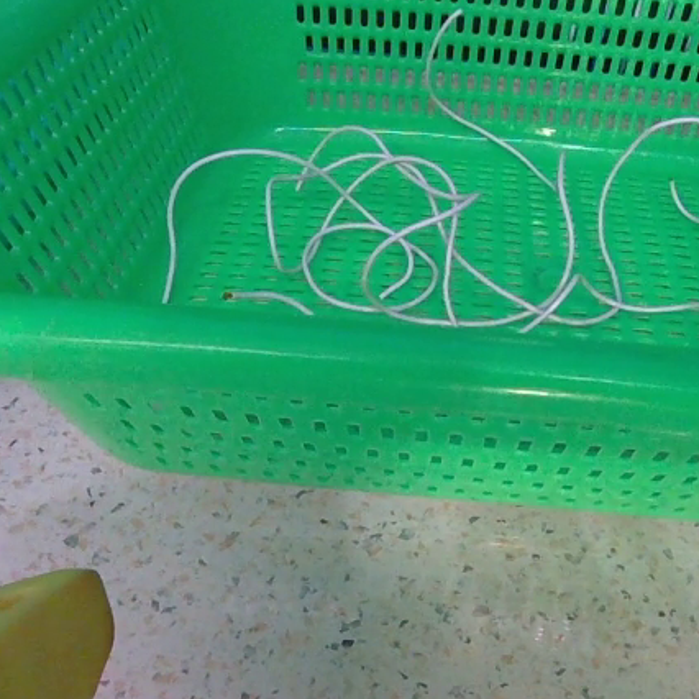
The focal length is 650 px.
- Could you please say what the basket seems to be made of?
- It seems to be made of shiny molded plastic.
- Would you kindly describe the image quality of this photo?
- The photo is evenly lit but somewhat soft and grainy, with limited fine detail.
- The green basket at pixel (465, 409) is the target. How far do I shift sideways and vertically to align?
- Right 0.6cm, up 2.2cm
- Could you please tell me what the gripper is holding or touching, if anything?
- The gripper does not appear to be holding or touching anything in view.
